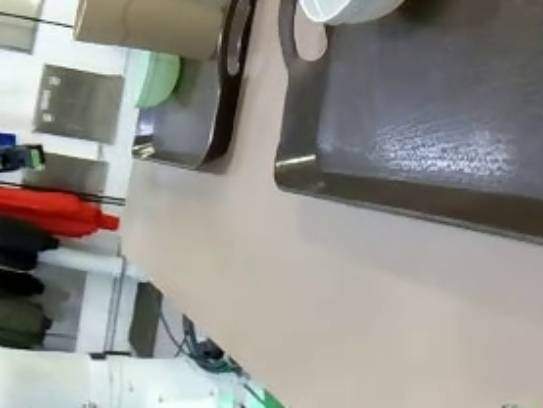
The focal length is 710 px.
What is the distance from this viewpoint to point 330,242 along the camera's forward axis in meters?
0.494

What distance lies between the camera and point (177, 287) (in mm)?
814

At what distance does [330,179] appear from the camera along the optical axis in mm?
484

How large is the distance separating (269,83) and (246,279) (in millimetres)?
179

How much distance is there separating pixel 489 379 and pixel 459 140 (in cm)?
12.6

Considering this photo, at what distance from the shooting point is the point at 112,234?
4.385m

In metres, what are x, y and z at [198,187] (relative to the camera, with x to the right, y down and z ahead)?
(-0.081, -0.019, 0.796)

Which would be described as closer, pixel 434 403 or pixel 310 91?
pixel 434 403

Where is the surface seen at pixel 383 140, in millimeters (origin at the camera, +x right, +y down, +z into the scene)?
(69, -40, 439)

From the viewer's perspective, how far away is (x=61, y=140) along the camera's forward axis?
424.8 centimetres

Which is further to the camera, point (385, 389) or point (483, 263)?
point (385, 389)

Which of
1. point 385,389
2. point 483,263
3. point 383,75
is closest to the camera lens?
point 483,263

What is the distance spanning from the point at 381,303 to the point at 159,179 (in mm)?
593

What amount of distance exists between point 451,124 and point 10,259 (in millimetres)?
4026

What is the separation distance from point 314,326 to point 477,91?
0.216 metres

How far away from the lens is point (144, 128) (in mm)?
1031

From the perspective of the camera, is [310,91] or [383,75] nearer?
[383,75]

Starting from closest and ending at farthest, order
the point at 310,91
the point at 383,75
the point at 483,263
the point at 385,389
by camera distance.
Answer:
1. the point at 483,263
2. the point at 385,389
3. the point at 383,75
4. the point at 310,91

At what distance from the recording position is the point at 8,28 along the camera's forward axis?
4064 millimetres

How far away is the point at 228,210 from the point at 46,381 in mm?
416

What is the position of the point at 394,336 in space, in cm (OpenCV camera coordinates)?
(7.1, 7.6, 40.3)

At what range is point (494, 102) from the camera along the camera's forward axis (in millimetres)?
343

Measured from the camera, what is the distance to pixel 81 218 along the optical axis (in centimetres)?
416.3
